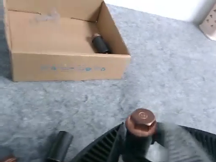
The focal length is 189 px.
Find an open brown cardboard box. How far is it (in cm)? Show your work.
Position in the image: (63, 69)
Endpoints: (7, 40), (122, 39)
Size in pixels = √((122 − 7)² + (40 − 39)²) = 115 px
Physical size ≈ 15.5 cm
Depth = focal length × physical size ÷ size in pixels = 189 × 15.5 ÷ 115 = 25.5 cm
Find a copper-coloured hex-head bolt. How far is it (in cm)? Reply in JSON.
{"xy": [141, 121], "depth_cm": 11.1}
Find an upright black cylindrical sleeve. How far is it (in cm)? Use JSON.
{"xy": [135, 145], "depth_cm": 11.6}
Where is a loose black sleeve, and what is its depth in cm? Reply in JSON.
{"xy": [58, 146], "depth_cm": 20.1}
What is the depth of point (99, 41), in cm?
32.0
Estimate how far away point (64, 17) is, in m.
0.341
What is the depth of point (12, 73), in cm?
22.5
